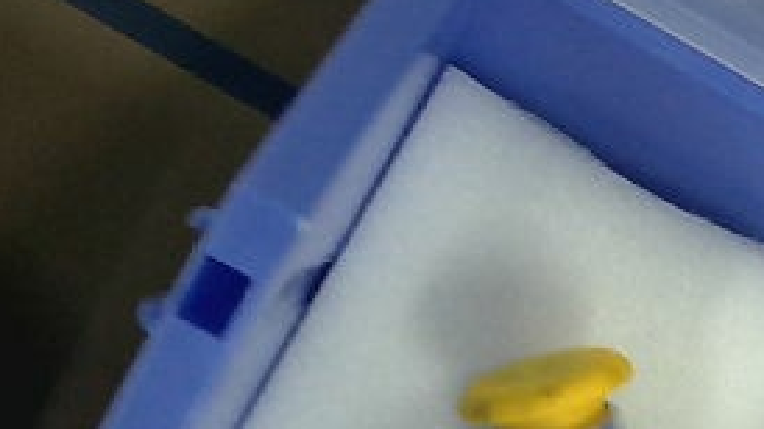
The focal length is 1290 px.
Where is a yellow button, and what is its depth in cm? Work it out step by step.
Location: (542, 399)
Edges: (464, 416), (625, 380)
Span in pixels = sqrt((625 - 464)**2 + (416 - 380)**2) = 165 px
Actual span ~ 3.8 cm
Distance = focal length * actual span / span in pixels = 1290 * 3.8 / 165 = 29.7 cm
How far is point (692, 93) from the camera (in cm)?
27.6
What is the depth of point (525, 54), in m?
0.29
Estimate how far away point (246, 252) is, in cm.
19.6
